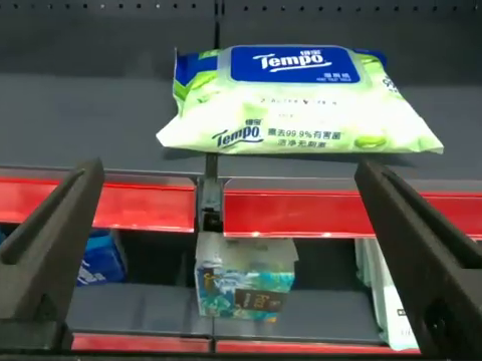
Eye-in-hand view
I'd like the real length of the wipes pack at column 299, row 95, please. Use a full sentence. Measured along its longest side, the wipes pack at column 299, row 95 is about 7 in.
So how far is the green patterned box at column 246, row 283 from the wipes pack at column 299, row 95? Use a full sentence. The green patterned box at column 246, row 283 and the wipes pack at column 299, row 95 sit about 12 in from each other.
